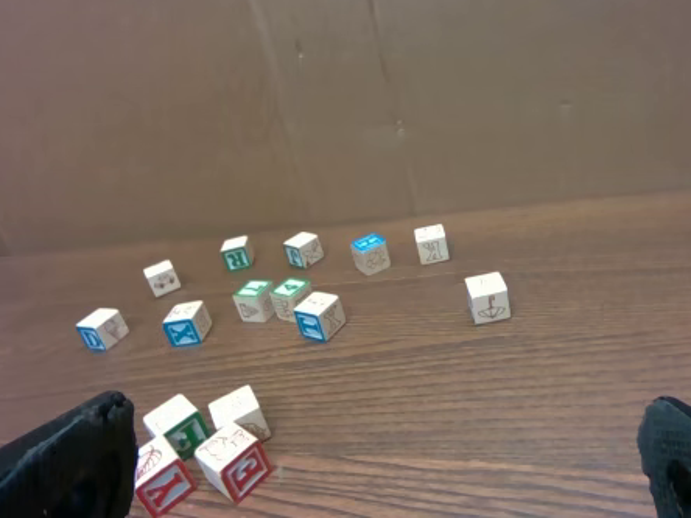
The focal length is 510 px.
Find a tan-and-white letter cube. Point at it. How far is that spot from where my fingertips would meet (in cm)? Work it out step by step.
Where the fingertips would meet: pixel (399, 421), depth ~ 9.5 cm
Tan-and-white letter cube: pixel (486, 285), depth ~ 41.8 cm
Ahead = object depth - fingertip depth = 41.8 - 9.5 = 32.3 cm
Right of the fingertips ~ 7.2 cm
Down from the fingertips ~ 0.6 cm
Total distance = sqrt(ahead**2 + right**2 + down**2) = sqrt(32.3**2 + 7.2**2 + 0.6**2) = 33.1 cm
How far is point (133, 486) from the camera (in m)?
0.094
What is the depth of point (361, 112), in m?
0.612
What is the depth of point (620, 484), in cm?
27.0
